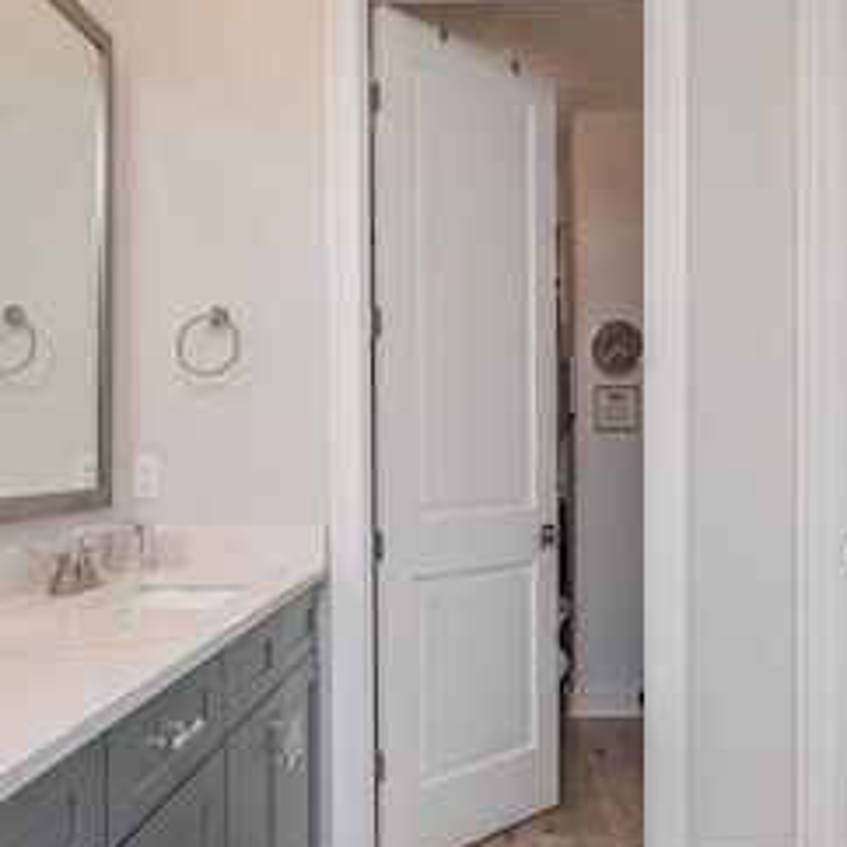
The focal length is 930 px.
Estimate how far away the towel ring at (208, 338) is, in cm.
236.9
